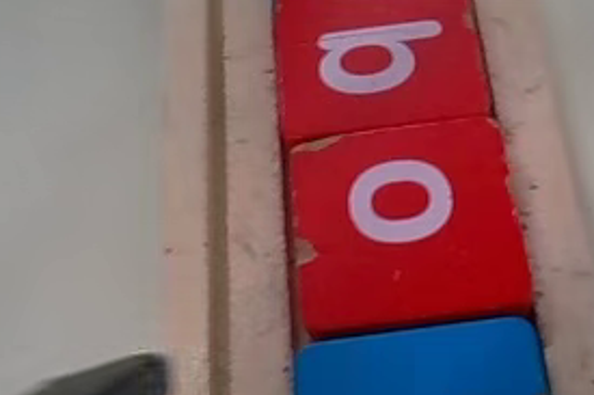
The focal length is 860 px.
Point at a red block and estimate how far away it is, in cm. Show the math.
Location: (407, 225)
Opposite edges: (295, 241), (516, 214)
Size in the image = √((516 - 295)² + (241 - 214)²) = 223 px
Actual size ≈ 3.0 cm
Depth = focal length · actual size / size in the image = 860 · 3.0 / 223 = 11.6 cm
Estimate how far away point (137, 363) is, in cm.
10.6
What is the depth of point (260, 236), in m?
0.126
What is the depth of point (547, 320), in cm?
11.5
